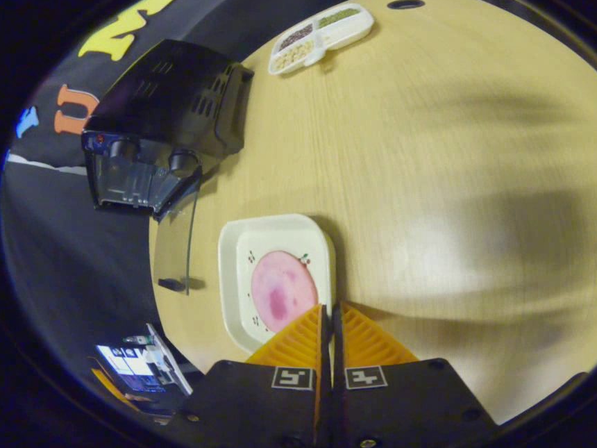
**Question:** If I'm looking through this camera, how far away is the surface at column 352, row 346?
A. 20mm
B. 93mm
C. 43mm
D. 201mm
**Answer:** B

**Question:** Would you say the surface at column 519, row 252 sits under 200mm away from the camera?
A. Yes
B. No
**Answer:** A

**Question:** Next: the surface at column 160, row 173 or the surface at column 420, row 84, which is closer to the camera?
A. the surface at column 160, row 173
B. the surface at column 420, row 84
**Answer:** B

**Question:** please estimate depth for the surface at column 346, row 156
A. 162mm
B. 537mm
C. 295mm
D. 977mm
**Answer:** A

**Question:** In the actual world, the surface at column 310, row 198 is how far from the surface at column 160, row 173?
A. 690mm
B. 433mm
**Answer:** B

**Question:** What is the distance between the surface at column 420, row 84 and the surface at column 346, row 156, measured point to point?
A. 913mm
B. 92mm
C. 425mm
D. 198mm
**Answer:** B

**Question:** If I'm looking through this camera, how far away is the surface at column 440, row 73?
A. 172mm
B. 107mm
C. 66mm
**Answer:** B

